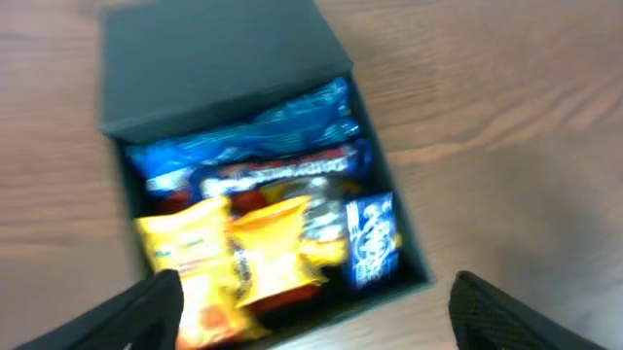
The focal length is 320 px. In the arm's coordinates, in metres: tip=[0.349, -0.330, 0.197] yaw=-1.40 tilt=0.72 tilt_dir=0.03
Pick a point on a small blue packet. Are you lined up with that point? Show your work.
Small blue packet: at (371, 265)
Where the gripper would land if lowered straight down: (289, 271)
Offset right in the picture ≈ 0.063 m
Offset up in the picture ≈ 0.004 m
Picture right, in the arm's axes = (cos(yaw), sin(yaw)) = (cos(-1.40), sin(-1.40)) = (0.170, -0.985)
Picture up, in the arm's axes = (-sin(yaw), cos(yaw)) = (0.985, 0.170)
Move = offset right × picture right + offset up × picture up = 0.063 × (0.170, -0.985) + 0.004 × (0.985, 0.170) = (0.015, -0.061) m
Target = tip + move = (0.349, -0.330) + (0.015, -0.061) = (0.364, -0.391) m
Distance to move = √(0.015² + (-0.061)²) = 0.063 m
Lined up (within 0.02 m)? 0.063 ≥ 0.02, so no
